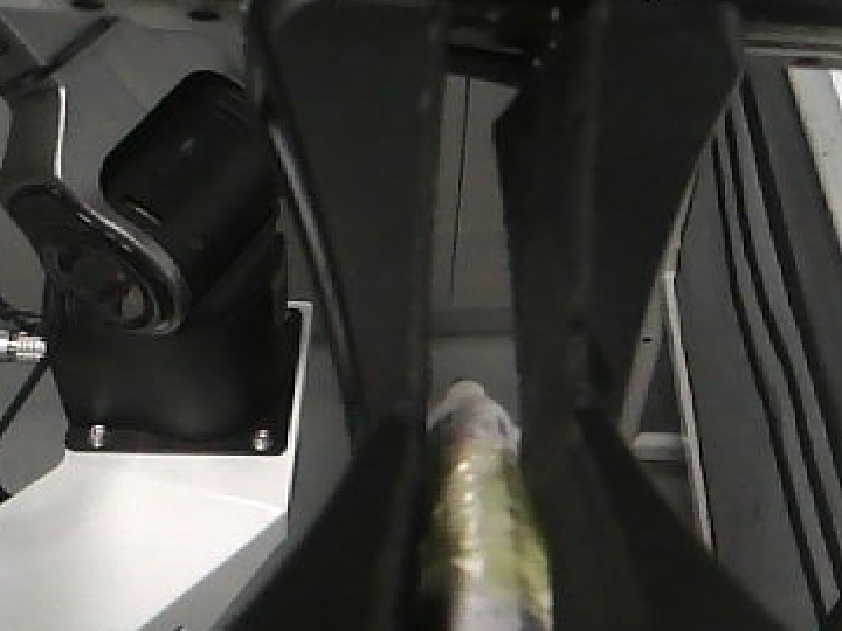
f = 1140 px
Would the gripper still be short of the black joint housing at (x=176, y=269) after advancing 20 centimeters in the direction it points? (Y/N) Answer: Y
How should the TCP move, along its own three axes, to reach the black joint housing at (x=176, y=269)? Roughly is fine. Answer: Shift 11 centimeters to the left, 9 centimeters down and 26 centimeters forward.
